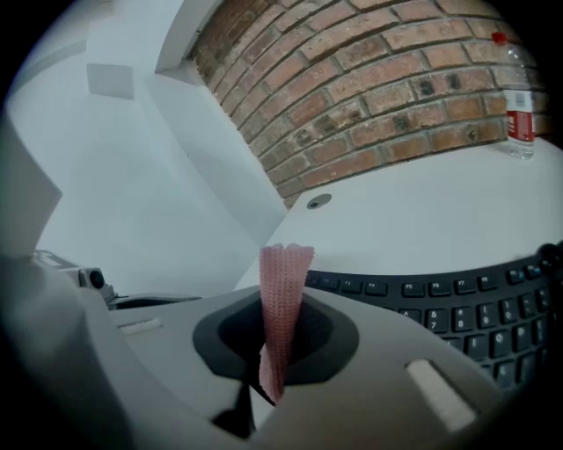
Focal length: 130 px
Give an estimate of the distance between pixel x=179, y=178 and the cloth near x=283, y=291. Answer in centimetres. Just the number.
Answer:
40.3
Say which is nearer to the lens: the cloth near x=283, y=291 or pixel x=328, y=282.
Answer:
cloth near x=283, y=291
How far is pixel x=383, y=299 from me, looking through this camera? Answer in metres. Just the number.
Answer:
0.075
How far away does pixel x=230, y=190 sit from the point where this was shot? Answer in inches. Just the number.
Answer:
15.1
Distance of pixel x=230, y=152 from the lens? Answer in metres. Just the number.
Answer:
0.391
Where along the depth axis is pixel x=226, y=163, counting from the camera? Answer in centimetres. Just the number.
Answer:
37.8
